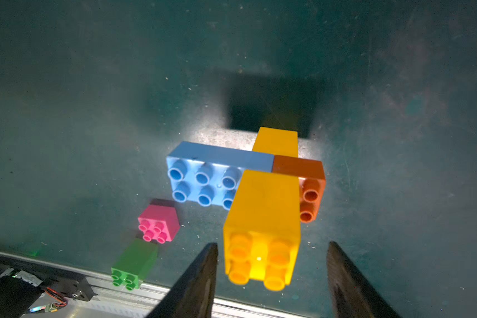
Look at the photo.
After a horizontal flip of the image, would the yellow brick at (261, 227) sit on the left side of the pink brick at (157, 220)?
a. no
b. yes
b. yes
Reading this photo left to right like a line of text, which comes first, the pink brick at (157, 220) or the orange square brick at (305, 169)?
a. the pink brick
b. the orange square brick
a. the pink brick
In the camera's image, would moving the blue brick at (205, 169) straight to the right head it toward the orange square brick at (305, 169)?
a. no
b. yes
b. yes
Raising the minimum range of a depth filter until one of the pink brick at (157, 220) or the blue brick at (205, 169) is dropped, which goes first?
a. the blue brick
b. the pink brick
a. the blue brick
